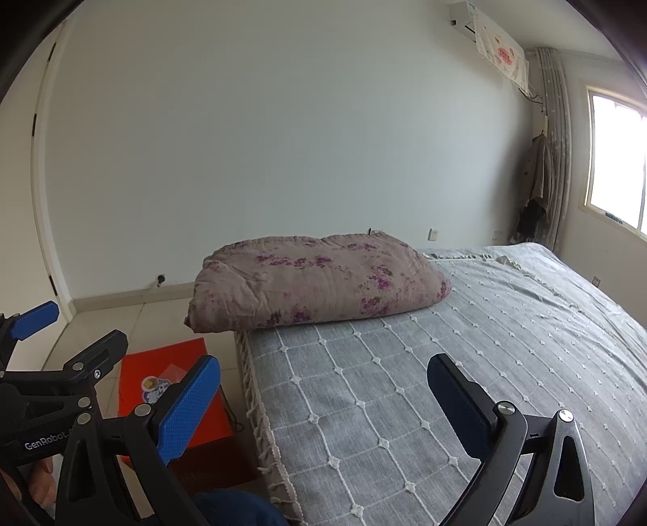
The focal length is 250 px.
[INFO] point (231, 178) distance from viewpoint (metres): 1.075
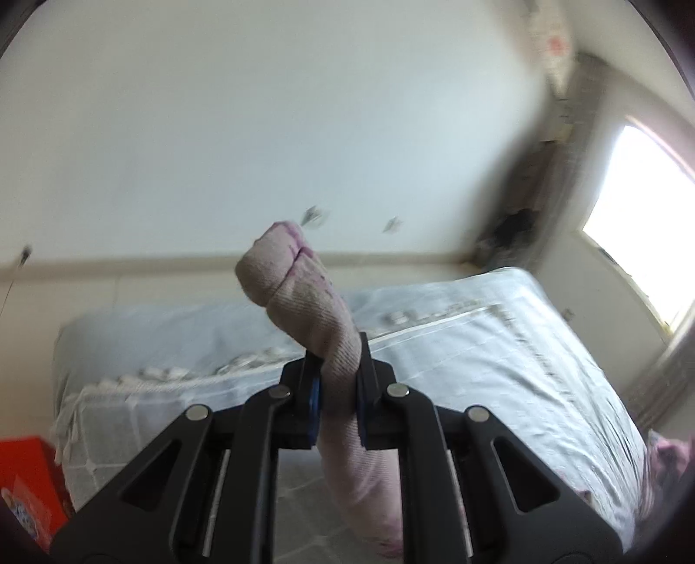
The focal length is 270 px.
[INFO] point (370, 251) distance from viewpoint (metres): 1.460
